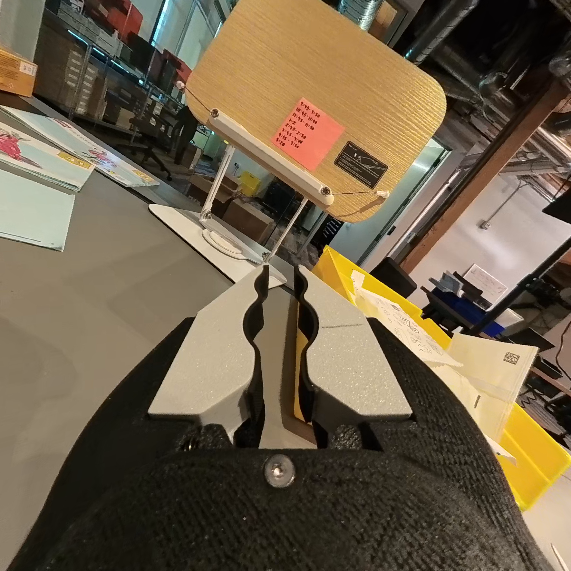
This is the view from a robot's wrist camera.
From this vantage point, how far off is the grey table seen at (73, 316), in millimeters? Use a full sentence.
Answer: From the viewpoint of this photo, the grey table seen at (73, 316) is 173 millimeters away.
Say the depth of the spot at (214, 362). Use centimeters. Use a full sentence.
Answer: The depth of the spot at (214, 362) is 8 centimeters.
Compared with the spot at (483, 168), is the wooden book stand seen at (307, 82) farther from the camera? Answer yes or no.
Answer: no
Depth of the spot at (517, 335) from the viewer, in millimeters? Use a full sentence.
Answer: The spot at (517, 335) appears at a camera distance of 2063 millimeters.
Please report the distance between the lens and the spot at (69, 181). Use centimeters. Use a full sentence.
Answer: Relative to the camera, the spot at (69, 181) sits at a depth of 31 centimeters.
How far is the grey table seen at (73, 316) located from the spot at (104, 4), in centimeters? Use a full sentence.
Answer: The real-world distance between the grey table seen at (73, 316) and the spot at (104, 4) is approximately 443 centimeters.
